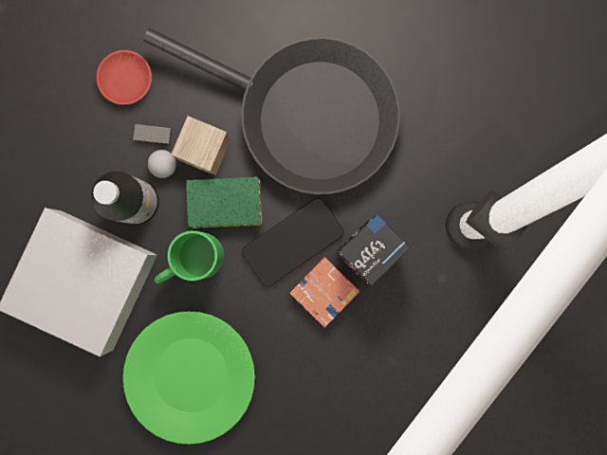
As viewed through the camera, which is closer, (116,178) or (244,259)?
(116,178)

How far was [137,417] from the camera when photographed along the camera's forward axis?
41.24 inches

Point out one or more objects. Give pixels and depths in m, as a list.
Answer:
- ball (161, 163): 1.044 m
- bottle (124, 198): 0.937 m

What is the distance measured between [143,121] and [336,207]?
332 mm

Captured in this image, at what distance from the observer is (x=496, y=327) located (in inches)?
23.41

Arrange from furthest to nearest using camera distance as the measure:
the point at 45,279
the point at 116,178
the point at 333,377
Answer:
the point at 333,377 → the point at 45,279 → the point at 116,178

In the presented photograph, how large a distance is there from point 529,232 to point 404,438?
56.4 cm

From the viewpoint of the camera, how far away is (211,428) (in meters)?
1.053

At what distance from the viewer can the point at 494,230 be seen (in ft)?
2.945

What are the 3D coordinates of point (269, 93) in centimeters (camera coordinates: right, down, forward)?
(-5.3, -21.1, 108.6)

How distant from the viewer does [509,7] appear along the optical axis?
1.096 meters

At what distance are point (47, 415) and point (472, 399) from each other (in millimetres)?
737

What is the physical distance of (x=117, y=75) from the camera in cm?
108.7

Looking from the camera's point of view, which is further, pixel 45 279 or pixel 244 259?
pixel 244 259

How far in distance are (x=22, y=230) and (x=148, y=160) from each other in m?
0.232

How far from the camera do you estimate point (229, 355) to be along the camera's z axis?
1066 mm

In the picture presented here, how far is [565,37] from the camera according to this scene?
3.589 ft

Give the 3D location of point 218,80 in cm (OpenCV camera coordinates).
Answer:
(-13.4, -23.3, 109.1)
